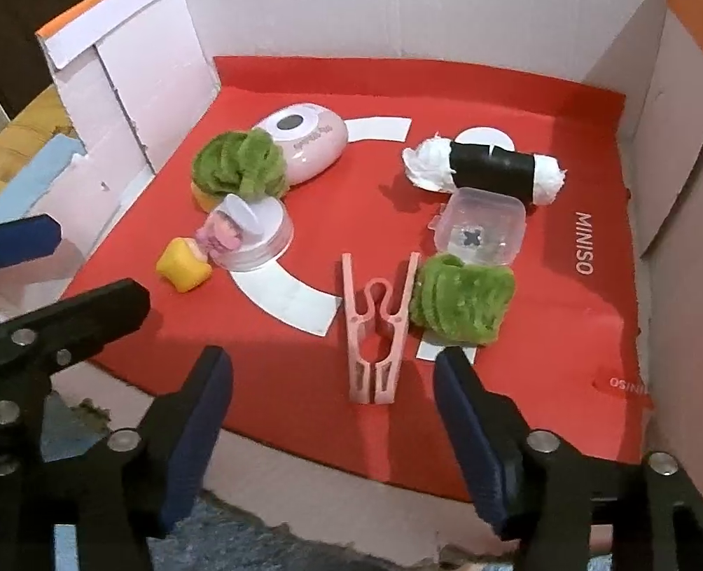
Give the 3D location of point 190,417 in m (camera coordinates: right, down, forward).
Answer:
(-0.033, 0.028, 0.081)

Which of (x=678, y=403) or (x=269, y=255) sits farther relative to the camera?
(x=269, y=255)

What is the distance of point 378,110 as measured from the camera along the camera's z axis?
0.762ft

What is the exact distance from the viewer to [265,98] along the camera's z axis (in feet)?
0.83

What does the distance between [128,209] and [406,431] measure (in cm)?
18.4

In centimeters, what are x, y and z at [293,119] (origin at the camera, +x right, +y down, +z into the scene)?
(-2.8, -8.1, 19.9)

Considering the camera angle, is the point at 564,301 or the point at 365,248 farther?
the point at 365,248

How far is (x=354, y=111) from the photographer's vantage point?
0.23 metres

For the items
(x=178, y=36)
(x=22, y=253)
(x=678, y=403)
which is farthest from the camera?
(x=178, y=36)

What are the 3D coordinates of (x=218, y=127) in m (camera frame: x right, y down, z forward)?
(-0.082, -0.096, 0.244)

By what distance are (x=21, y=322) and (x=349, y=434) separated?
104 mm

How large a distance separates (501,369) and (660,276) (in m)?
0.08

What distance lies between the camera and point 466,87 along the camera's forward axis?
0.705 feet

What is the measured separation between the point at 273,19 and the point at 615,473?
260mm

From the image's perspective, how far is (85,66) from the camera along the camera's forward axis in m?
0.16

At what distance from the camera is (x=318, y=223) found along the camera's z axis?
19.1 cm

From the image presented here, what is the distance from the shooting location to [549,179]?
0.508 feet

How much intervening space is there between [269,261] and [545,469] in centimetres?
13.9

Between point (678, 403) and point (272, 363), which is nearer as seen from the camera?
point (678, 403)

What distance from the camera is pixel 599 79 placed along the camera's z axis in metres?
0.18

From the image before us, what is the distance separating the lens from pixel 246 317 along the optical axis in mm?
165

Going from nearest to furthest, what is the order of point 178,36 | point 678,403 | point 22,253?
1. point 678,403
2. point 22,253
3. point 178,36

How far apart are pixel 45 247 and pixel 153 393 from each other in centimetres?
8.0
